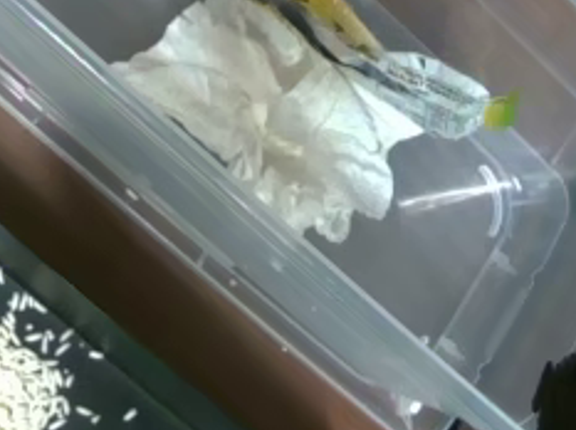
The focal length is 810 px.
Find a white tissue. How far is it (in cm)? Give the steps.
Position in the image: (285, 114)
Opposite edges: (175, 17), (386, 204)
Span in the image = sqrt((386 - 175)^2 + (204 - 17)^2) = 282 px
Real span: about 10.5 cm
Distance = focal length * real span / span in the image = 810 * 10.5 / 282 = 30.2 cm
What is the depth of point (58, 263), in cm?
30.4
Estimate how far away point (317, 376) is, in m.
0.323
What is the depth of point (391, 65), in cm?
27.1
